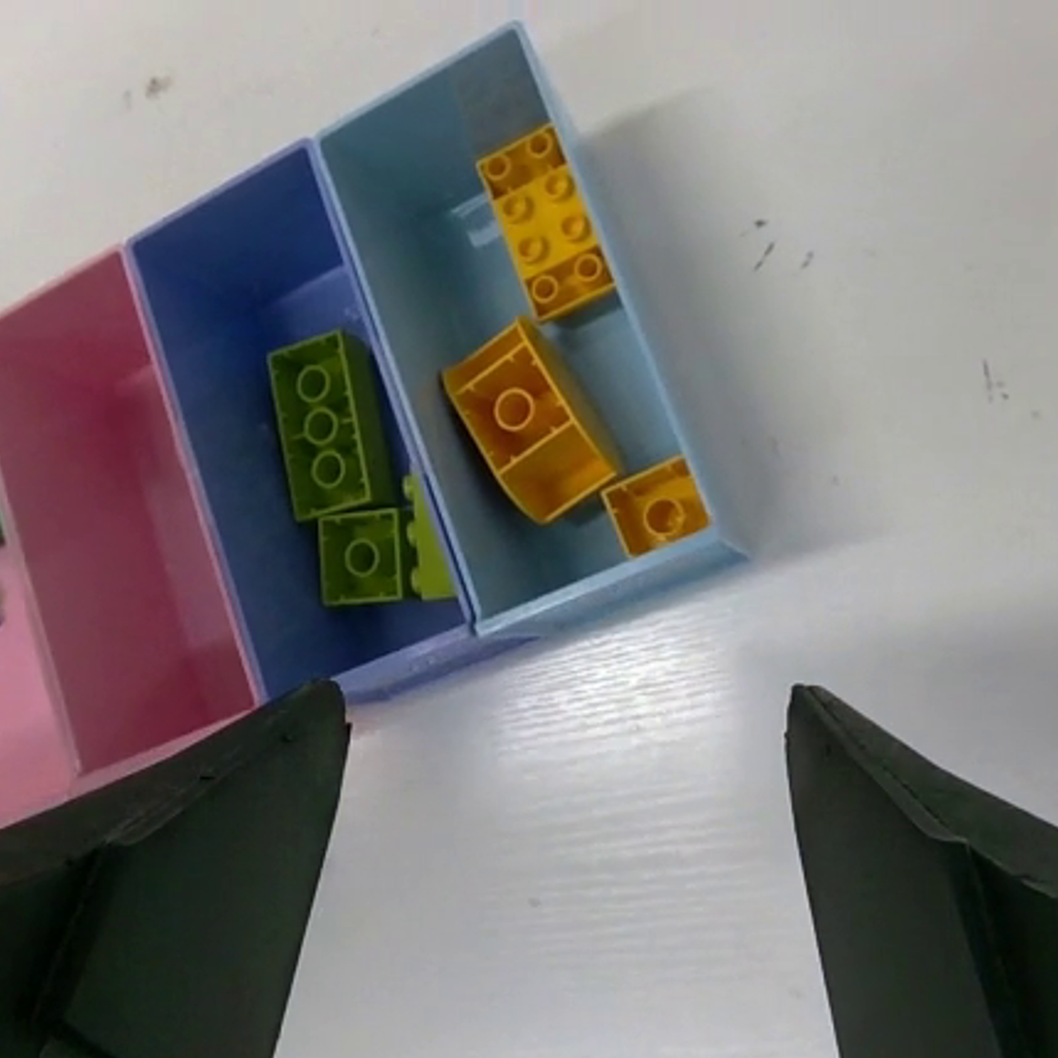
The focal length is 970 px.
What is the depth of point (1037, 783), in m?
0.296
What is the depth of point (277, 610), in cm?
31.7
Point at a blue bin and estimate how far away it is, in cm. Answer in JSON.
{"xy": [398, 161], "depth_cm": 32.1}
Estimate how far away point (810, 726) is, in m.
0.134
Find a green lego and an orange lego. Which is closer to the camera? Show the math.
Green lego: at (326, 413), depth: about 34.4 cm
Orange lego: at (514, 393), depth: about 30.3 cm
Compare the depths: 30.3 < 34.4
Closer: orange lego
